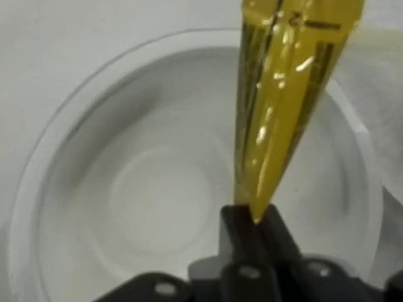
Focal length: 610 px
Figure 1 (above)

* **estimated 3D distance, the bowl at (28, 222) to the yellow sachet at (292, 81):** 10 cm
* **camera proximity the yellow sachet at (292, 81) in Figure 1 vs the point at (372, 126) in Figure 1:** the yellow sachet at (292, 81) in Figure 1
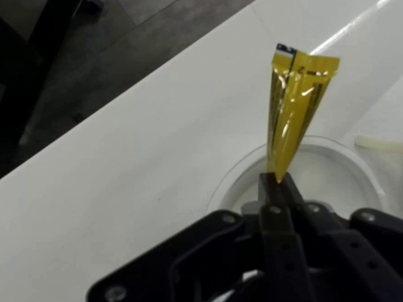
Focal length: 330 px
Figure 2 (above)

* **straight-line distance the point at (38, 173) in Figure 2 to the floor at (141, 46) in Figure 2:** 97 cm
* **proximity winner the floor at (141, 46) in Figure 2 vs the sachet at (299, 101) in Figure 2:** the sachet
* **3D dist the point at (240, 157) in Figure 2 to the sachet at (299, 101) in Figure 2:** 14 cm
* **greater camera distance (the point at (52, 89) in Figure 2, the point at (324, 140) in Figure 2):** the point at (52, 89) in Figure 2
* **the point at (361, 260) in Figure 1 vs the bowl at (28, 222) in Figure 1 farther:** the point at (361, 260) in Figure 1
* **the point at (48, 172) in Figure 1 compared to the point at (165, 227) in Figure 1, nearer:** the point at (48, 172) in Figure 1
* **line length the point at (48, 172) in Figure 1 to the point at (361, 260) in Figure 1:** 14 cm
